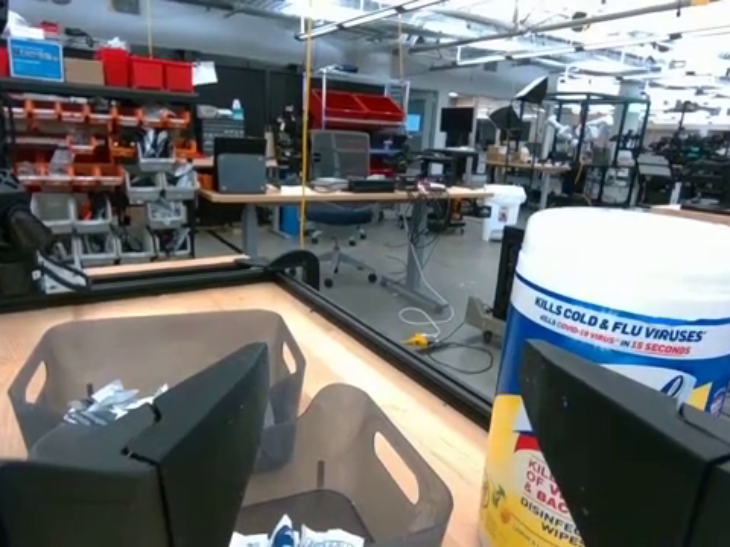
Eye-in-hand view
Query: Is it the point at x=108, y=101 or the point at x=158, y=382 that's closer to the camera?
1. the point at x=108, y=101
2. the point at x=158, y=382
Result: 2
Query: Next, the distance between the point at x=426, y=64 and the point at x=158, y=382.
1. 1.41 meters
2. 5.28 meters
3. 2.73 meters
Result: 2
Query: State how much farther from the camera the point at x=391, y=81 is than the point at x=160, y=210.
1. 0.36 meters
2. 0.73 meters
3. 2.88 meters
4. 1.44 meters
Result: 3
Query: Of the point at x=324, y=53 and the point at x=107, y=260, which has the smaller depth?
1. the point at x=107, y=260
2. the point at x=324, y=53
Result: 1
